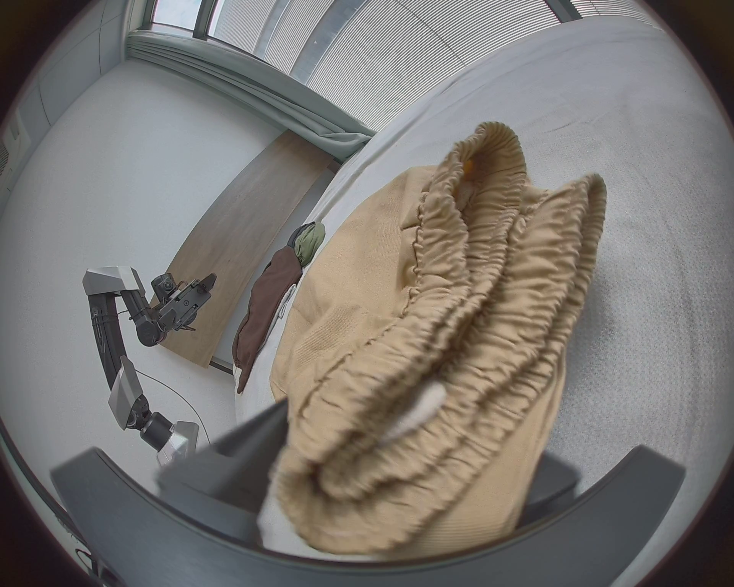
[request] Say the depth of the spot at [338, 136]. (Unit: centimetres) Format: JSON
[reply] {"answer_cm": 98.9}
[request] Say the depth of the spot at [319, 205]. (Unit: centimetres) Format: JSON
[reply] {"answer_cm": 87.7}
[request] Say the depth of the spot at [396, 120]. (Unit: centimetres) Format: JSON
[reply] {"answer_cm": 72.2}
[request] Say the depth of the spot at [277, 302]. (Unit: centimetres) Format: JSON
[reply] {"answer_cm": 45.0}
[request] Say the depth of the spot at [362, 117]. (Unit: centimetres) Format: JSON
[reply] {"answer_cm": 95.1}
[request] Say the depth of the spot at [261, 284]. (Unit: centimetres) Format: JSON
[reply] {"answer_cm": 53.4}
